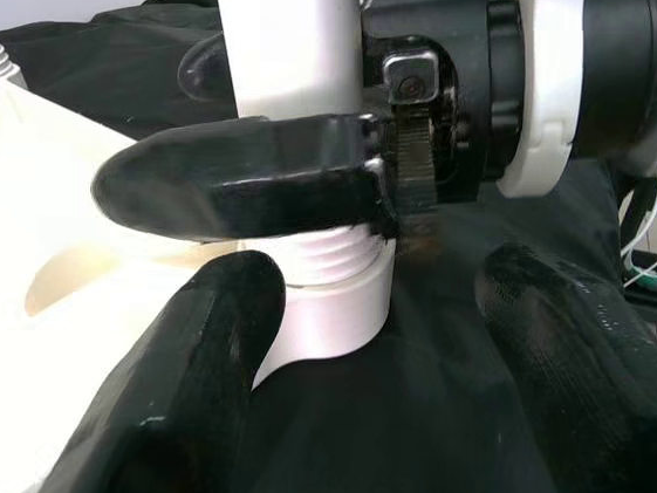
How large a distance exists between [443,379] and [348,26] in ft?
0.475

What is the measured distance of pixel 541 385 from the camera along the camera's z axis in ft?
0.235

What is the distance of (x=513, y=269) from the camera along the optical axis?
0.282 ft

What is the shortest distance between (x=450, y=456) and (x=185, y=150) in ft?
0.473

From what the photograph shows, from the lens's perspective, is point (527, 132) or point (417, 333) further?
point (417, 333)

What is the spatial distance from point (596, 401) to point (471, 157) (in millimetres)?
67

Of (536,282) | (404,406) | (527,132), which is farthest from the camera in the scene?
(404,406)

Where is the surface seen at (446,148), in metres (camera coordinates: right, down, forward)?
(0.028, -0.024, 0.113)

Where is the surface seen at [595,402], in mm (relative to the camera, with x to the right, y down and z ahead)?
(34, 20, 61)

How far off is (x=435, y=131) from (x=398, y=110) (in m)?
0.010

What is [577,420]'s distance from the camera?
2.49 inches

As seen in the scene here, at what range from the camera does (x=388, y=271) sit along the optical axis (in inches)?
7.77

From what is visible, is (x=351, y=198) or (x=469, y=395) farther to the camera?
(x=469, y=395)

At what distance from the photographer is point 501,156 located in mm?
115

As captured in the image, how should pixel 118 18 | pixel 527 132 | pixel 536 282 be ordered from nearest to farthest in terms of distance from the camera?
pixel 536 282, pixel 527 132, pixel 118 18

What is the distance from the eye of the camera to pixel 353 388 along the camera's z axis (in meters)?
0.199

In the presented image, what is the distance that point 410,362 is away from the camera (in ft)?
0.677

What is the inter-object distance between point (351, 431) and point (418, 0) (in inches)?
5.92

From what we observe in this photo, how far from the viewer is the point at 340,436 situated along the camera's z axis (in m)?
0.184

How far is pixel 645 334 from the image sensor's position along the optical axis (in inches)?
2.50

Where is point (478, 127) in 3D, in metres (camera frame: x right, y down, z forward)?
(0.034, -0.027, 0.107)

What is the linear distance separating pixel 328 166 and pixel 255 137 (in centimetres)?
1.5

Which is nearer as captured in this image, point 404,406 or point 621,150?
point 621,150
